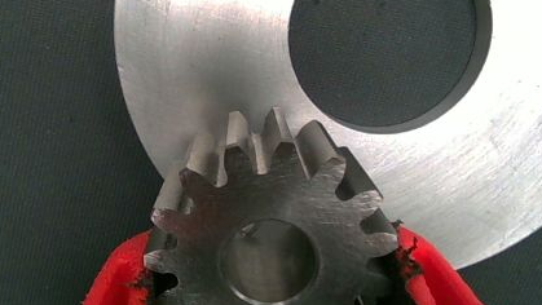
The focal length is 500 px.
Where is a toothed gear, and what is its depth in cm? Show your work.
Location: (305, 200)
Edge pixels: (162, 190), (376, 294)
Span in the image = sqrt((376 - 162)^2 + (294 - 190)^2) = 238 px
Actual span: about 3.9 cm
Distance from the camera = focal length * actual span / span in the image = 500 * 3.9 / 238 = 8.2 cm
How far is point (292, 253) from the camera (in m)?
0.087
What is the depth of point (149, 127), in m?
0.132
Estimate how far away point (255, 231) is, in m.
0.092
